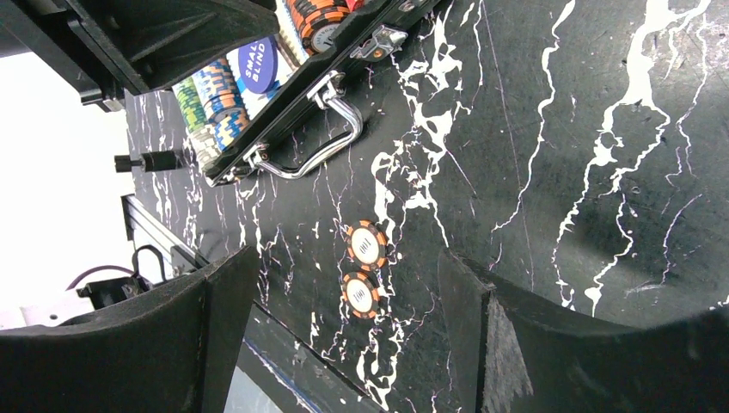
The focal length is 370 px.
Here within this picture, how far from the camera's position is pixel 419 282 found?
262 mm

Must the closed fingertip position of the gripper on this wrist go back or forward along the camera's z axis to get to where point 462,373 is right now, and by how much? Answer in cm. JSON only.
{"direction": "back", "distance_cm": 3.7}

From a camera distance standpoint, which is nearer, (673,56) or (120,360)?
(120,360)

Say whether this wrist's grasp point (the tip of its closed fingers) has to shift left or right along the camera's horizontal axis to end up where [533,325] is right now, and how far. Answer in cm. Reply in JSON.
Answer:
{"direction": "right", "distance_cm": 3.9}

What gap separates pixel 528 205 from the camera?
0.199 metres

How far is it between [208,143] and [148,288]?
0.279 metres

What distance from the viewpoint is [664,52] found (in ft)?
0.490

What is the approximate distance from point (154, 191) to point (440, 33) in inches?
21.83

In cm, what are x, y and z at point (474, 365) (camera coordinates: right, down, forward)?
(2.9, 4.2, 10.0)

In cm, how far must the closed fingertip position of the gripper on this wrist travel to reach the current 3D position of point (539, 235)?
11.3

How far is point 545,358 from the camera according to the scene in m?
0.062

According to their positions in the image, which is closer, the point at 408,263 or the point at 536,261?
the point at 536,261

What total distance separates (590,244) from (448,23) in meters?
0.140

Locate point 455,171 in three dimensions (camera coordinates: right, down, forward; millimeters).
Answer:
(54, -23, 225)

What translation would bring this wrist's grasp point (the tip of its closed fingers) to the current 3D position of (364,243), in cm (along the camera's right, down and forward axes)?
(0.8, 0.8, 13.8)

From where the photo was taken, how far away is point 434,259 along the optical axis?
0.817ft

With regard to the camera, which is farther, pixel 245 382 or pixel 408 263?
pixel 245 382

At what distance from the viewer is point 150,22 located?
6.84 inches

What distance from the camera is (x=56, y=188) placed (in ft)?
2.059

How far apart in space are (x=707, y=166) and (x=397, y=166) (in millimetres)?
157

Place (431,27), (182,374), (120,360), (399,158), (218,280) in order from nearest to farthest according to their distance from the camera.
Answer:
(120,360) < (182,374) < (218,280) < (431,27) < (399,158)

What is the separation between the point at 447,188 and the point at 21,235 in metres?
0.735

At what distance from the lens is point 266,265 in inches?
15.87

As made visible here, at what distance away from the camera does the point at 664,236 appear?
0.162 metres

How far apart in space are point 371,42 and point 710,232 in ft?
0.590

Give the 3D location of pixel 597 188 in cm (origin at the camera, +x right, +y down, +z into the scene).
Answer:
(11.0, -1.0, 17.5)

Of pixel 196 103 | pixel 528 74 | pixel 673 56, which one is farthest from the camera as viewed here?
pixel 196 103
